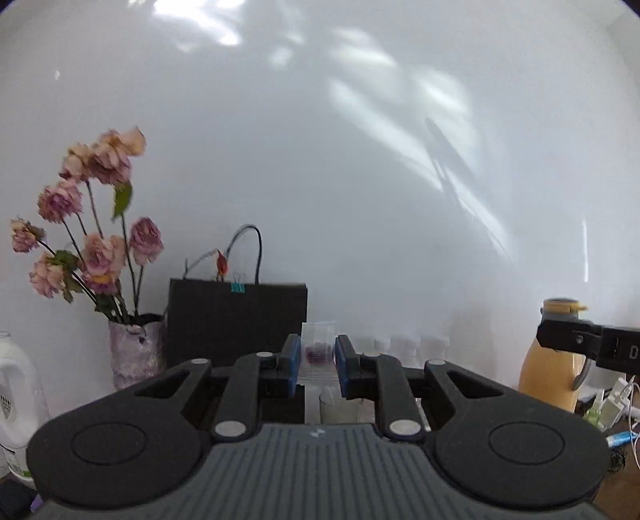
> Report the depth value at the white wall seen at (360, 160). Roughly is fine.
Roughly 576 mm
> From this vantage point, how far off is the spot at pixel (523, 288)? Roughly is fine.
Roughly 584 mm
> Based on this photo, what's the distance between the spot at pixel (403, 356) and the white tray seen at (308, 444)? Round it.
I can't answer that: there isn't a white tray in the photo.
> From the camera, how far is the spot at pixel (156, 411)? Roughly is fine.
Roughly 60 mm
